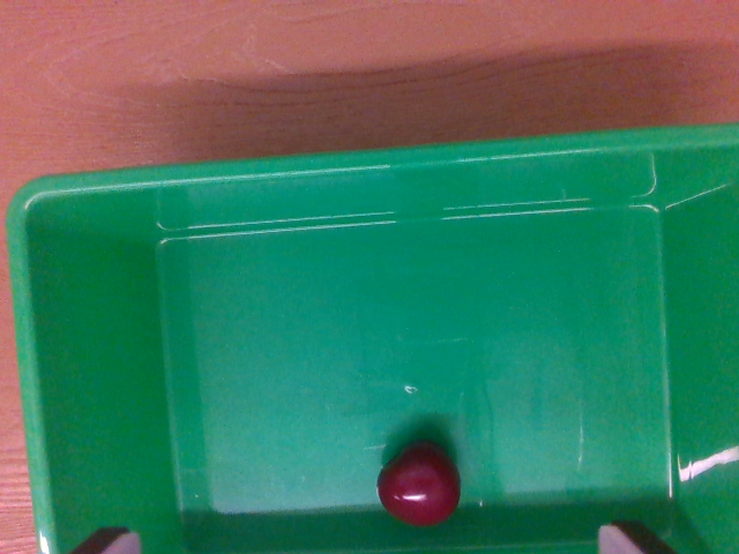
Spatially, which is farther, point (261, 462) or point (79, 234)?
point (261, 462)

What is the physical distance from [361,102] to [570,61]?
138 millimetres

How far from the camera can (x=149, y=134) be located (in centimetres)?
48.6

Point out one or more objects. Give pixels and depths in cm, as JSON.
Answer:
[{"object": "table", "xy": [232, 81], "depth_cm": 47.8}, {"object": "reddish wooden tabletop", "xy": [346, 68], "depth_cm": 47.2}, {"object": "glossy green plastic bin", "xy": [92, 346], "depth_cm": 41.0}, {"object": "small round dark-red fruit", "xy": [419, 485], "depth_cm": 44.3}]

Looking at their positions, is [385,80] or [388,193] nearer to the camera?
[388,193]

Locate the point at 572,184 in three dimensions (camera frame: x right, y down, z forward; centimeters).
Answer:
(11.4, -5.8, 40.7)

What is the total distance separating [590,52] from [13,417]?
467 millimetres

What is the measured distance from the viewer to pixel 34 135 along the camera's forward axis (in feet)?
1.610

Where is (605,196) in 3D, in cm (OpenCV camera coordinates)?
(14.7, -5.6, 45.2)

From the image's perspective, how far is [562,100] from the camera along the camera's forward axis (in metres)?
0.465

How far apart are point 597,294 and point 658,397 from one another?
0.080 metres

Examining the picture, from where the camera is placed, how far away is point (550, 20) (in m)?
0.461

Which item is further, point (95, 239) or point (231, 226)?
point (231, 226)

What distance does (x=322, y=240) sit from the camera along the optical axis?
18.94 inches

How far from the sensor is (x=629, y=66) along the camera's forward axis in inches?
18.11

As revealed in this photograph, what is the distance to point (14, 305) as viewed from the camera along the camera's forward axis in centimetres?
35.4

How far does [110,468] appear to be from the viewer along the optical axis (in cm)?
42.1

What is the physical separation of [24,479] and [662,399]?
446mm
